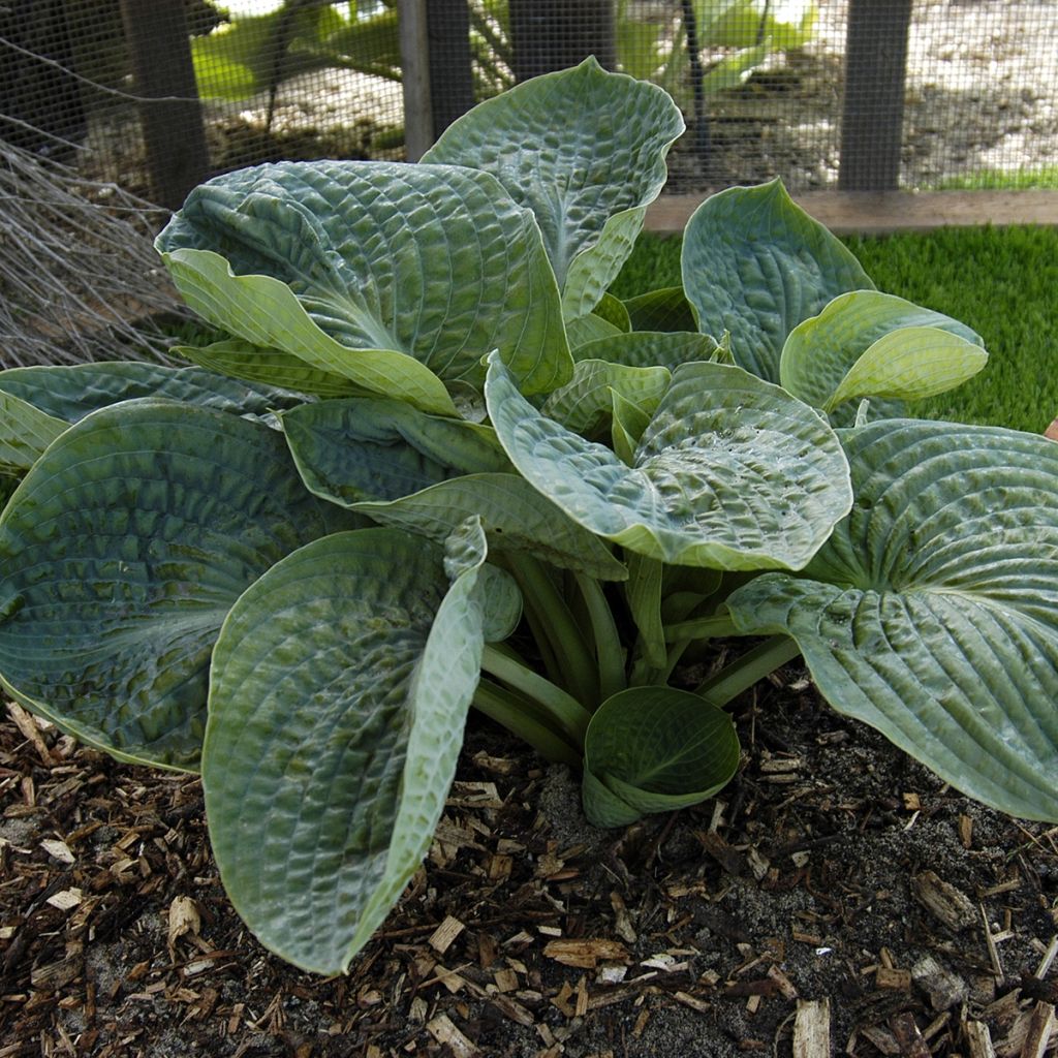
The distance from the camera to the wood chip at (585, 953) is 114.2 centimeters.
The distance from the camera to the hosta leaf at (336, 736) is 98.7 centimeters.
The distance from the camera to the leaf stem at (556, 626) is 120.9 centimeters.
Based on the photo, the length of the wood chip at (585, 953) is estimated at 5.1 centimeters.
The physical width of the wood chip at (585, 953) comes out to 1.7 centimeters.
